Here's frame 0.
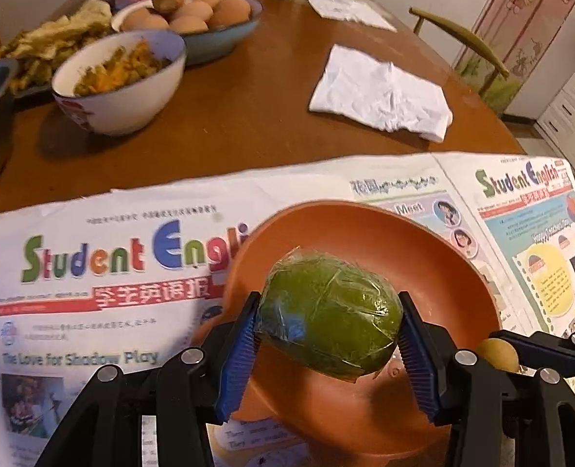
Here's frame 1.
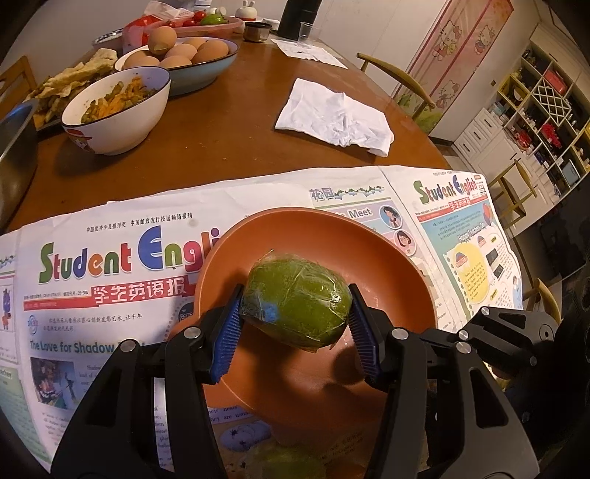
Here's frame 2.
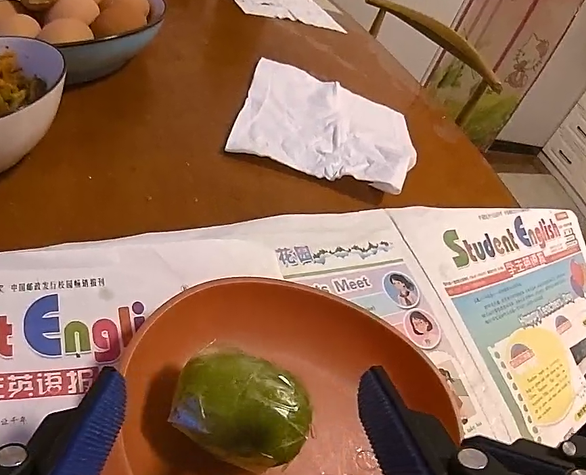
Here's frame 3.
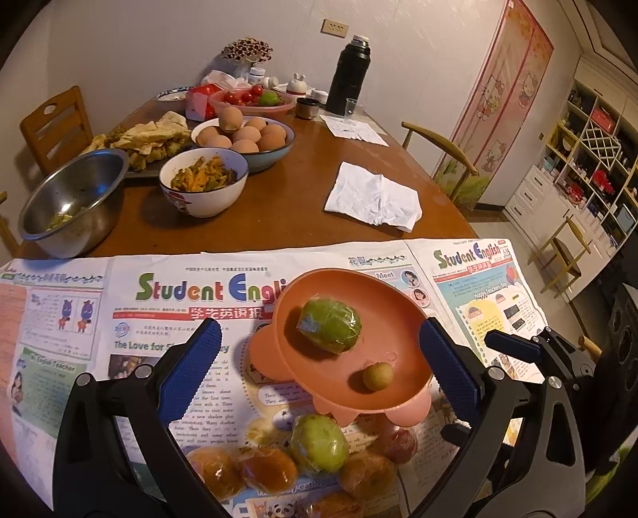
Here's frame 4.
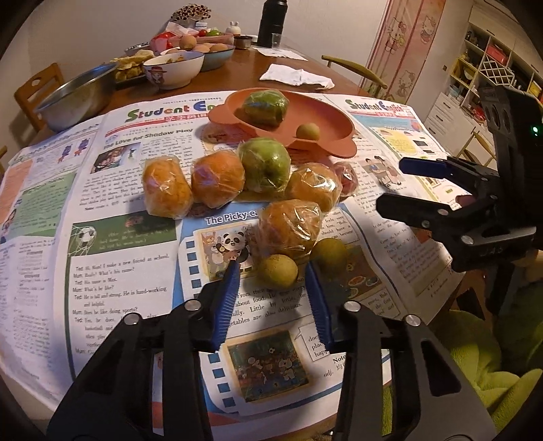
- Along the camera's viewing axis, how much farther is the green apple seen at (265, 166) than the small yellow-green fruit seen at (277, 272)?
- About 1.3 inches.
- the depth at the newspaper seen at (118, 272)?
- About 4.4 inches.
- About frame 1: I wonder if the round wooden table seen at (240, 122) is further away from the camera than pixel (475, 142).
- Nope.
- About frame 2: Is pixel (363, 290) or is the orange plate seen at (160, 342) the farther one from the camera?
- Pixel (363, 290).
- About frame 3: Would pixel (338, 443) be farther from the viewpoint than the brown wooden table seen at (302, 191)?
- Nope.
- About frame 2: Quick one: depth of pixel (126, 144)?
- About 10.3 inches.
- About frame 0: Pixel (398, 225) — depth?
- About 6.8 inches.
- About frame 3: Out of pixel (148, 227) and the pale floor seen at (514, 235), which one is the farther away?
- The pale floor seen at (514, 235).
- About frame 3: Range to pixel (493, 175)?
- About 72.3 inches.
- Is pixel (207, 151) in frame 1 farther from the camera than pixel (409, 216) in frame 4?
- Yep.
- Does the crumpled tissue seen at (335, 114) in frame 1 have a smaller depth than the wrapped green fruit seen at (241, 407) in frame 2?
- Nope.
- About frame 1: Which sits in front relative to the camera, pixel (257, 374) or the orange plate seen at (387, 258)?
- Pixel (257, 374).
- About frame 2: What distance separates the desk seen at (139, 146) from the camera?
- About 10.4 inches.
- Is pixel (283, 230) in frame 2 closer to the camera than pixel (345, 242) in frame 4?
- Nope.
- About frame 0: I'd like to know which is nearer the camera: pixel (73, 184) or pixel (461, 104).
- Pixel (73, 184).
